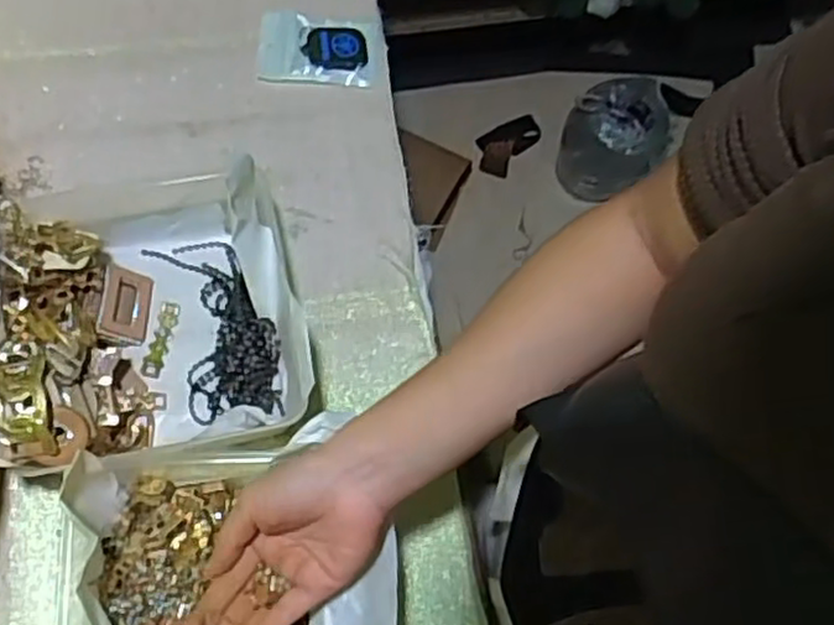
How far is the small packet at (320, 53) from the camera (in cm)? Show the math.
Endpoints: (257, 52), (383, 60)
Real span ≈ 10.5 cm
Span in pixels = √((383 - 257)² + (60 - 52)²) = 126 px
Focal length ≈ 820 px
Distance = focal length × real span / span in pixels = 820 × 10.5 / 126 = 68.3 cm
